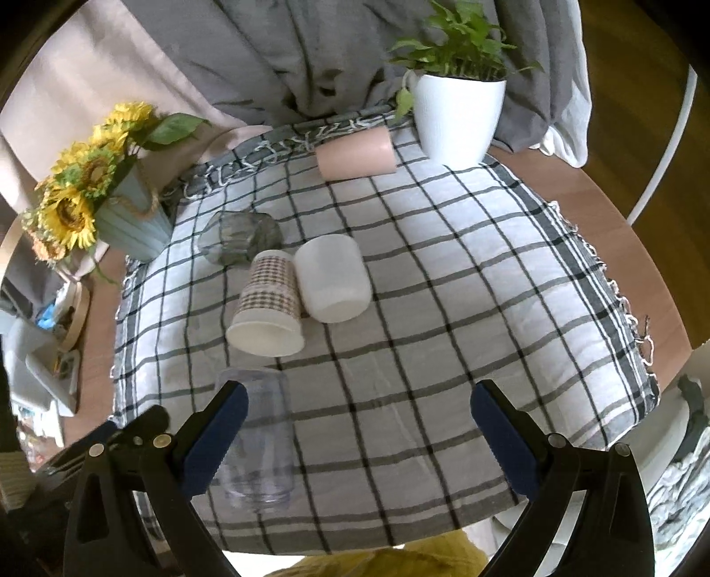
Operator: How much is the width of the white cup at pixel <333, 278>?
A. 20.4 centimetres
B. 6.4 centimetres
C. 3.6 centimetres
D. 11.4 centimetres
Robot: B
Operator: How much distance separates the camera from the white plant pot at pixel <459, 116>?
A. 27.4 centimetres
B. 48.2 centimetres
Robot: A
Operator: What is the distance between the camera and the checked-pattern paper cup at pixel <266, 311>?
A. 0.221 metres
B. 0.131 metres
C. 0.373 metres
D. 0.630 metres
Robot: A
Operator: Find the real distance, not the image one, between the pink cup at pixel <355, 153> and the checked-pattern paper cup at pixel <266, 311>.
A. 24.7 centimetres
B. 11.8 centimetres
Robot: A
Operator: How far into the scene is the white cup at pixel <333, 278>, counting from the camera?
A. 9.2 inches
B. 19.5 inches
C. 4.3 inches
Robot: A
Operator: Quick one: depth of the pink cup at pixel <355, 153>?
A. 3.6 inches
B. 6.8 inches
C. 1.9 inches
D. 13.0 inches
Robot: D
